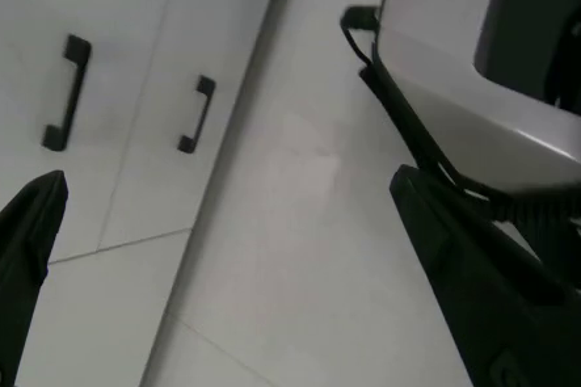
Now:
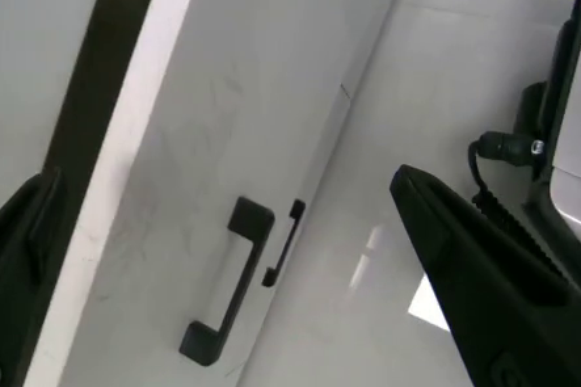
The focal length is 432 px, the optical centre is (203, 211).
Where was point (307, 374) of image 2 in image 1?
[256, 243]
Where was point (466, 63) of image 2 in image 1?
out of view
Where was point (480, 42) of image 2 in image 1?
out of view
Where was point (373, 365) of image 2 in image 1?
[307, 231]
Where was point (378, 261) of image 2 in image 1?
[313, 142]
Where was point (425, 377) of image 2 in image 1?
[349, 237]
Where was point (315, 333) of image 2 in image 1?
[262, 208]
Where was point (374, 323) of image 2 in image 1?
[309, 196]
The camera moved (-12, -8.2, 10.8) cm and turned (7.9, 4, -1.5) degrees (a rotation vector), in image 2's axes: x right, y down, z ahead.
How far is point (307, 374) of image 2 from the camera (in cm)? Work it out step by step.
Match in image 1: (256, 243)
Lens distortion: small
With the camera's turn undone = (256, 243) rotated by (-7.9, -4, 1.5) degrees = (225, 305)
Shift in x = 225 − 307 = -82 px
Pixels from centre = 225 − 203 = 22 px
Depth = (focal length × move right − pixels from centre × move ahead) ÷ shift = (432 × (-12) − 22 × 10.8) ÷ (-82) = (-5184 − 237.6) ÷ (-82) = -5421.6 ÷ (-82) = 66.1 cm
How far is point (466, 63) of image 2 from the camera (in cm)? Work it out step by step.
Match in image 1: out of view, so can't triangulate
Estimated depth ≈ 58.9 cm
